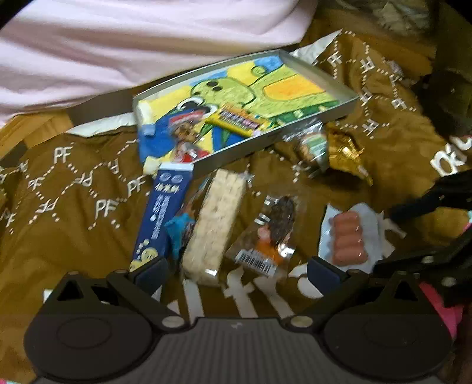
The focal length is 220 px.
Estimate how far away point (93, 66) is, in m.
0.278
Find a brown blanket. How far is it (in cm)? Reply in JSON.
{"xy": [71, 211], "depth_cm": 22.8}
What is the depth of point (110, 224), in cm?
23.8
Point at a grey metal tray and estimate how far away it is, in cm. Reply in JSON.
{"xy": [346, 96], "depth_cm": 32.8}
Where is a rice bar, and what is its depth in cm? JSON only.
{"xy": [202, 256], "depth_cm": 19.2}
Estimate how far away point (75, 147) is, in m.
0.282
